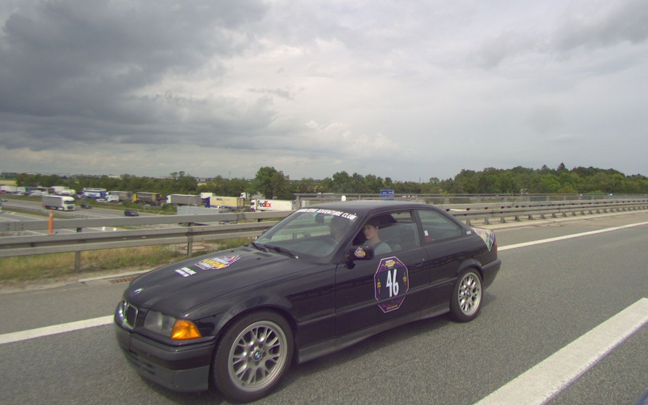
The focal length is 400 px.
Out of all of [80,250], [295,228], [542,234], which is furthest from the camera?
[542,234]

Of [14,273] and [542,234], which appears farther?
[542,234]

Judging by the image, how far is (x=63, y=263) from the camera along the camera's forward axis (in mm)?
7728

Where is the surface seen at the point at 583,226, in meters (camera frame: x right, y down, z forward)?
(10.41, 0.91, 15.70)

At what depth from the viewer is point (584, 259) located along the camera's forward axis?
832cm

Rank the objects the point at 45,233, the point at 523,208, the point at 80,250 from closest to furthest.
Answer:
the point at 45,233, the point at 80,250, the point at 523,208

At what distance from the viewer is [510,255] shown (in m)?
8.85

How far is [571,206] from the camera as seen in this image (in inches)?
811

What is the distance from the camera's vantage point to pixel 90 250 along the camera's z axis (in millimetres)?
8726

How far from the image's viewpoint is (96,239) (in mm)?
7243

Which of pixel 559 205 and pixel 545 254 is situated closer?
pixel 545 254

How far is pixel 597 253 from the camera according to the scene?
9.05 m

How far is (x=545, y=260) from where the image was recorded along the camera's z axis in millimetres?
8167

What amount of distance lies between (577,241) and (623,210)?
18265 millimetres

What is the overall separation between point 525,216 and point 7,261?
19049mm

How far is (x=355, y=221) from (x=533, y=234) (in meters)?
10.2

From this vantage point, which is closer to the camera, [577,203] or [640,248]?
[640,248]

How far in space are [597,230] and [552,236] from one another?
3312 millimetres

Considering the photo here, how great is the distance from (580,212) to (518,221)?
842 centimetres

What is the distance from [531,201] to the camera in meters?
18.1

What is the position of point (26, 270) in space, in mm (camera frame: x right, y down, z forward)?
(-5075, 1111, 7128)

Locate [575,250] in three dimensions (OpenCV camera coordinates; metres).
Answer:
(5.96, 1.10, 9.34)

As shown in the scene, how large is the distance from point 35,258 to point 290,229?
6.62 m
